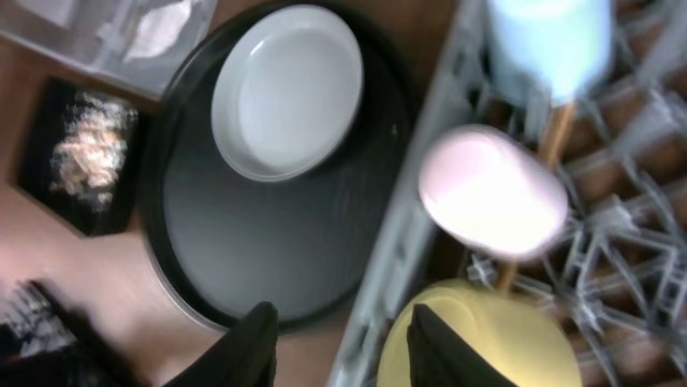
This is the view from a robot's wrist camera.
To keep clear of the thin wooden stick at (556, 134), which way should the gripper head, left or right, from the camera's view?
left

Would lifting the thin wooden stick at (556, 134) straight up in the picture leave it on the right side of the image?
yes

